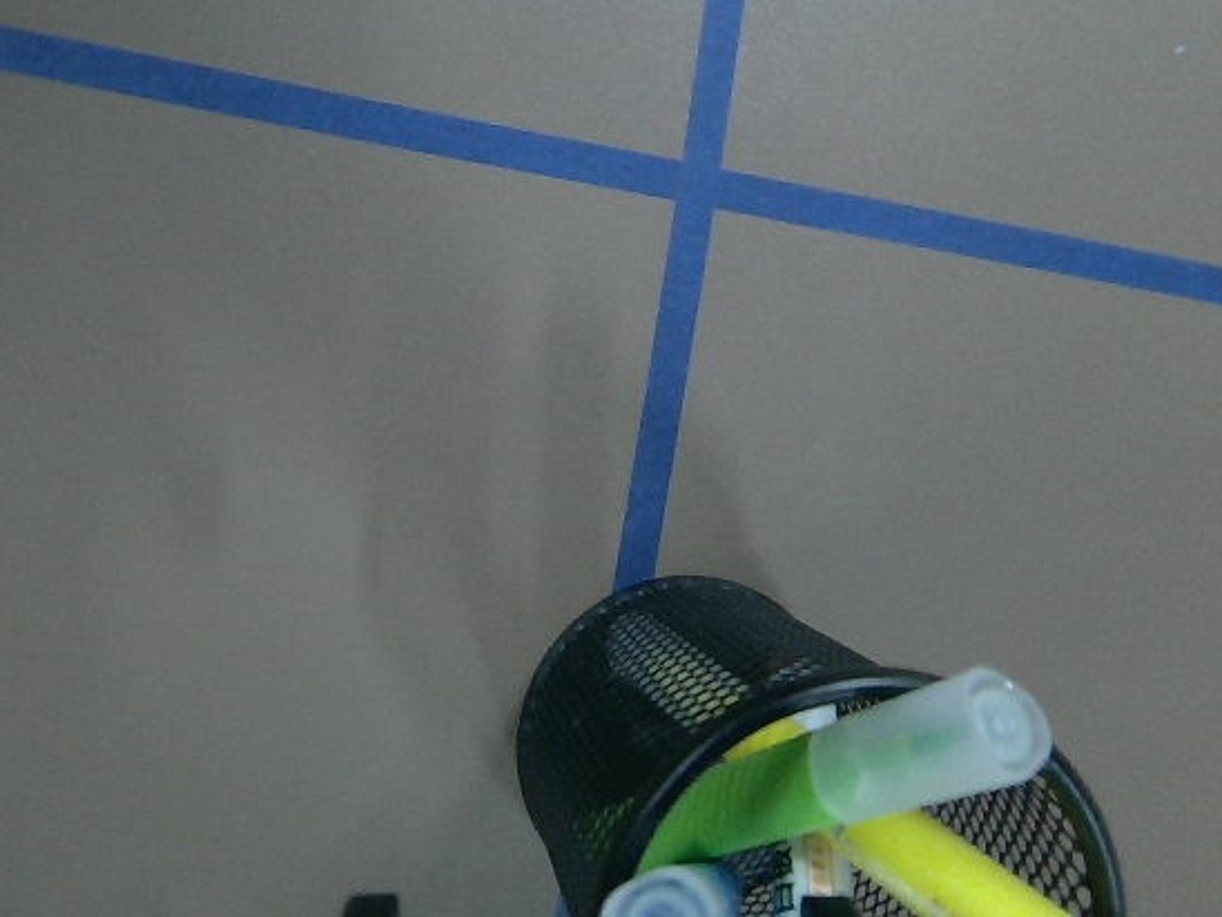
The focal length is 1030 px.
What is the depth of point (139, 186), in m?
0.239
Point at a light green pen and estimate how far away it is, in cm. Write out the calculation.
Pixel: (962, 737)
Edge pixels: (825, 728), (849, 824)
Span in the image = √((849 - 825)² + (824 - 728)²) = 99 px
True span ≈ 1.5 cm
Depth = focal length · true span / span in the image = 1030 · 1.5 / 99 = 15.6 cm
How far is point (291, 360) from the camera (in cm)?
24.4
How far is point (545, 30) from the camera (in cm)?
25.1
